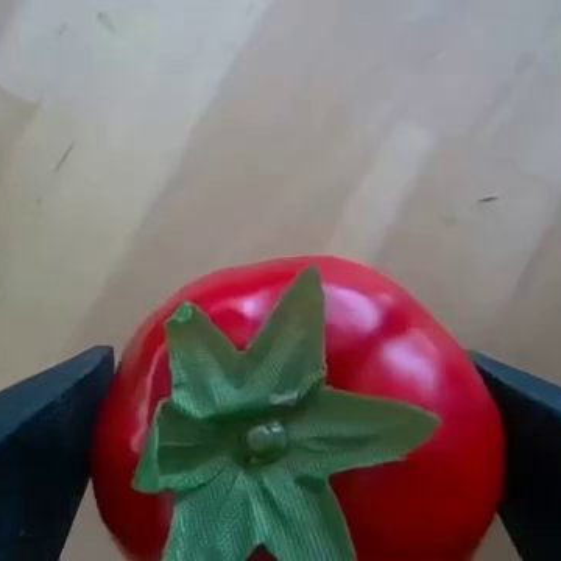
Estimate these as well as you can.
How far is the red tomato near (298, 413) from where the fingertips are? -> 3.8 cm
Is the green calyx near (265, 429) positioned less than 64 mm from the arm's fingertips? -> yes
